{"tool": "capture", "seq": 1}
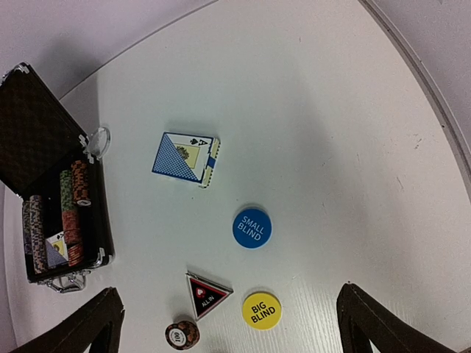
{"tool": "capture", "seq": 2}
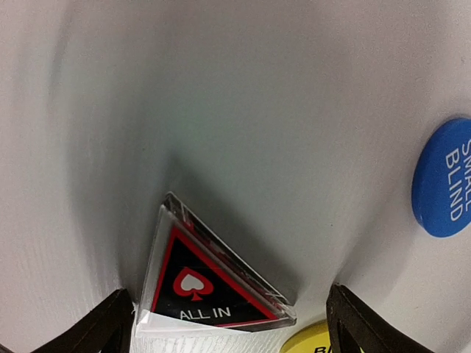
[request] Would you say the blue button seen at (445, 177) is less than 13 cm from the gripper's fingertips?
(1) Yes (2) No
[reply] 1
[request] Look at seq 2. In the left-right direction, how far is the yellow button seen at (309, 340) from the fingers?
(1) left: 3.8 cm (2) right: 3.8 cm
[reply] 2
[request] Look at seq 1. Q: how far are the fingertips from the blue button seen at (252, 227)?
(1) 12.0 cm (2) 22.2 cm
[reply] 2
